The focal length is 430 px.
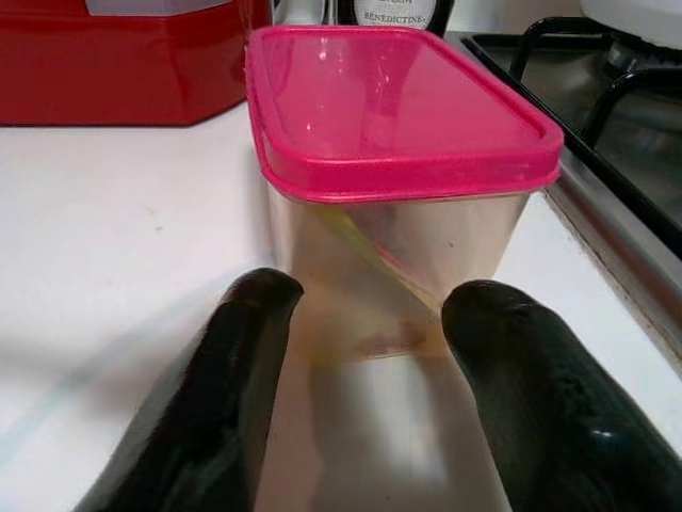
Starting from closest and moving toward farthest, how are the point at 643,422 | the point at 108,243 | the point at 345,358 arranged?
the point at 643,422 → the point at 345,358 → the point at 108,243

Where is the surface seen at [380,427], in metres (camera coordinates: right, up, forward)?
(0.010, -0.044, 0.106)

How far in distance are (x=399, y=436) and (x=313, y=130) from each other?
0.246 feet

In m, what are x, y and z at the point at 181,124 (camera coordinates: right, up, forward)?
(-0.081, 0.065, 0.219)

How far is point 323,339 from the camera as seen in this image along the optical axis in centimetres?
11.4

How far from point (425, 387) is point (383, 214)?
53mm

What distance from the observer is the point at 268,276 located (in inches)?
3.87

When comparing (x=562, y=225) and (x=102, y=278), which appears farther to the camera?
(x=562, y=225)

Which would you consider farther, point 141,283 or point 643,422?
point 141,283

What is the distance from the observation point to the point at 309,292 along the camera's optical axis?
10.2cm

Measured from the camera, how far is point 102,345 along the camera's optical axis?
12.0 centimetres

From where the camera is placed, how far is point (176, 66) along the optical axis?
0.202 metres

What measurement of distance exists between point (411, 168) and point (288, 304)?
0.135ft

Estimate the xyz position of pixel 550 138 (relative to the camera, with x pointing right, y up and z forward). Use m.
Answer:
(0.047, 0.025, 0.095)

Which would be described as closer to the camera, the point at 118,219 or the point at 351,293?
the point at 351,293

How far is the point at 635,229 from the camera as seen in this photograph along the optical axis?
15.7cm

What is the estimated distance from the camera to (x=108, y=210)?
0.550 feet

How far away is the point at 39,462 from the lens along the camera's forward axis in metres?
0.095

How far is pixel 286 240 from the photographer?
0.313ft

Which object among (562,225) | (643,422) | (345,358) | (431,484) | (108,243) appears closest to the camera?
(643,422)

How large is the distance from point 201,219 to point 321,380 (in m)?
0.085

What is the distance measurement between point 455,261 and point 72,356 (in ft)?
0.343

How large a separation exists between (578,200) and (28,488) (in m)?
0.202
